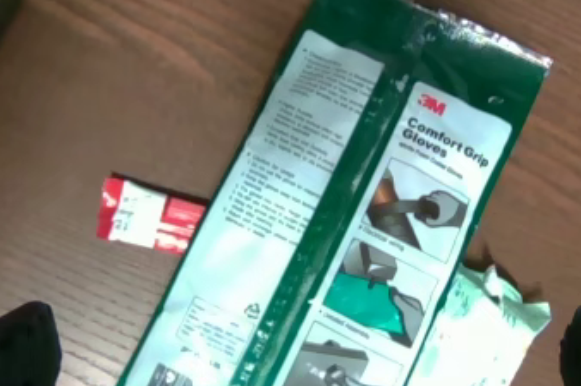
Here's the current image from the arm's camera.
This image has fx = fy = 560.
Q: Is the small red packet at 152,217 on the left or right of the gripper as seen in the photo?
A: left
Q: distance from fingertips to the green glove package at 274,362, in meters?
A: 0.205 meters
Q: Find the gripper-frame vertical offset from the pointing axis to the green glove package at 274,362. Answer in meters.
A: 0.155 meters down
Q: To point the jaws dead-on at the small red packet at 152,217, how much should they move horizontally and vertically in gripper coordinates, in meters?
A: 0.084 meters left; 0.100 meters down
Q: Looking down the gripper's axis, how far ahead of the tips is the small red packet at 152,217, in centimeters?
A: 18.3 centimeters
